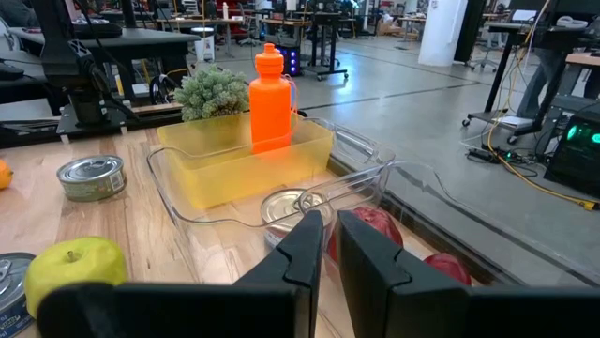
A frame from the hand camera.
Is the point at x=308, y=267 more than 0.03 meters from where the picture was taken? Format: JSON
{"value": true}
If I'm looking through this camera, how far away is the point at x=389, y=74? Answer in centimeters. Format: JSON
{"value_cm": 536.0}
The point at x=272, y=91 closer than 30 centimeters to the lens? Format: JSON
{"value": false}
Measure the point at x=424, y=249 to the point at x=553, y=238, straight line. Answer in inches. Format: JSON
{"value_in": 73.6}
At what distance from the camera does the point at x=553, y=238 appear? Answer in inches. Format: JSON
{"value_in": 67.1}
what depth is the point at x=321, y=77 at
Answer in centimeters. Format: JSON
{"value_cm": 502.3}
